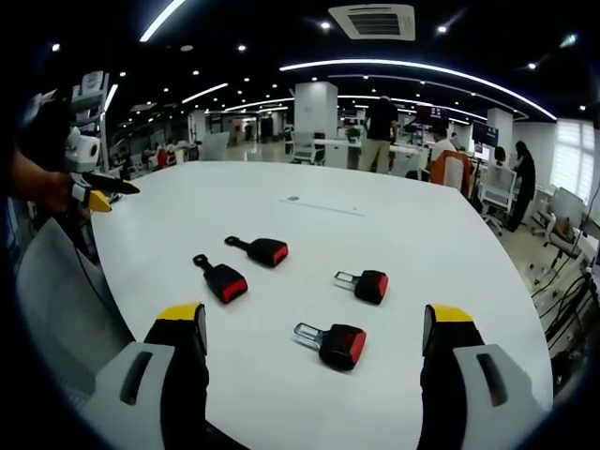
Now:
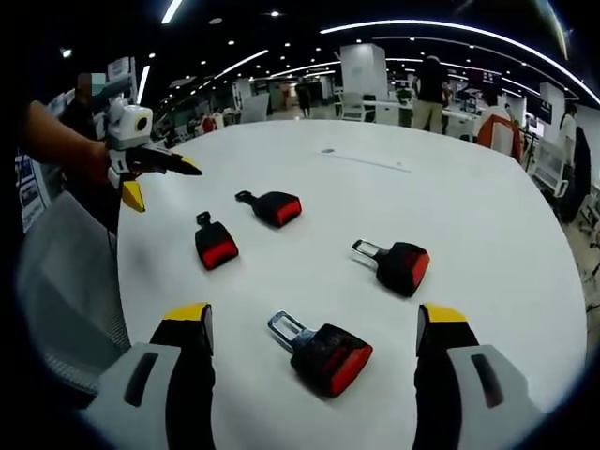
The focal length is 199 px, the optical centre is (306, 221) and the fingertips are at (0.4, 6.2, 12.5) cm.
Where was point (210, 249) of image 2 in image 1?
[226, 287]
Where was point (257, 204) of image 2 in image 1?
[250, 249]
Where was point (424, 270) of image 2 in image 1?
[385, 286]
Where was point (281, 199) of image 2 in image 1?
[273, 245]
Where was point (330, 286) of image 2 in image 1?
[325, 303]
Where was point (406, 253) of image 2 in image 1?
[371, 276]
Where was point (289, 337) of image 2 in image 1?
[311, 337]
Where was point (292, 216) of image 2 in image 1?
[281, 257]
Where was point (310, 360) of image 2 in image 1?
[330, 348]
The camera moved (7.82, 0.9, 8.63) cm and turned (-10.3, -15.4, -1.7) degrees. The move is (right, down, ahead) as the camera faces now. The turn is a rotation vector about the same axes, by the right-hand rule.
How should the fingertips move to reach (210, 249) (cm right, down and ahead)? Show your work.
In image 1: (226, 287)
Lens distortion: small
Corrected for the turn = (226, 287) rotated by (10.3, 15.4, 1.7) degrees = (284, 245)
Parallax in x = 284 - 210 = 74 px
Pixels from centre = 284 - 306 = -22 px
Depth = (focal length * move right - pixels from centre * move ahead) / parallax = (199 * 7.82 - (-22) * 8.63) / 74 = (1556.18 - (-189.86)) / 74 = 1746.04 / 74 = 23.6 cm
Right of the camera ~ -12.5 cm
Down from the camera ~ 3.8 cm
Offset = (right, down, depth) - fingertips = (-12.5, 3.8, 23.6) - (0.4, 6.2, 12.5) = (-12.9, -2.4, 11.1) cm
Between the fingers? no
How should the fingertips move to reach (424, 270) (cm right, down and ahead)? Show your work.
In image 1: (385, 286)
Lens distortion: too large to triangulate
Depth by eye ~ 17.6 cm
Right of the camera ~ 12.2 cm
Down from the camera ~ 5.1 cm
Offset = (right, down, depth) - fingertips = (12.2, 5.1, 17.6) - (0.4, 6.2, 12.5) = (11.8, -1.1, 5.1) cm
Between the fingers? no
